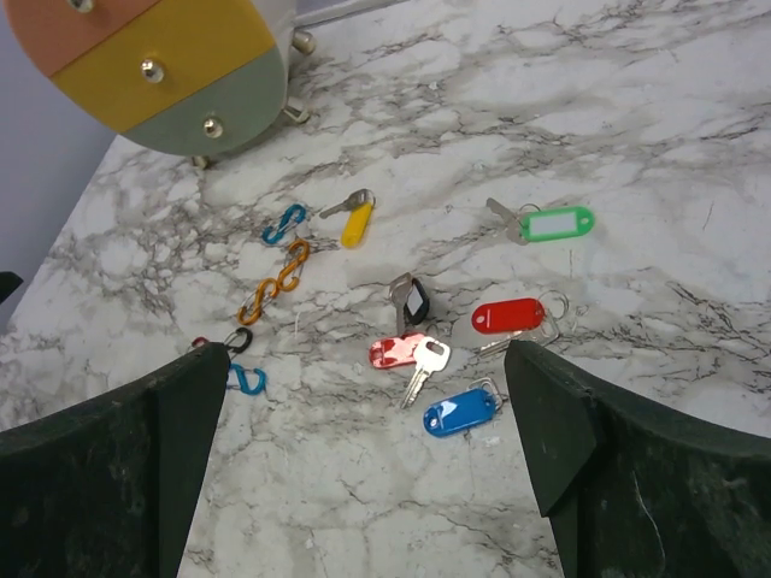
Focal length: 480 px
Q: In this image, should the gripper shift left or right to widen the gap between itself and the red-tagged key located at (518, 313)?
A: Left.
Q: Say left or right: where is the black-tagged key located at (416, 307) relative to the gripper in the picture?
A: Right.
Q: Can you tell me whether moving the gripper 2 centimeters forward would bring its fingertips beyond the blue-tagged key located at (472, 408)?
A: No.
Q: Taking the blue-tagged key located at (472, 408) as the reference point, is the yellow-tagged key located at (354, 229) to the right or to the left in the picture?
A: Left.
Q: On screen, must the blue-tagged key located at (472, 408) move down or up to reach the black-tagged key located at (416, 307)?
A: Up.
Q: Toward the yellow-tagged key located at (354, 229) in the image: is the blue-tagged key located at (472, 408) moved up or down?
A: Up.
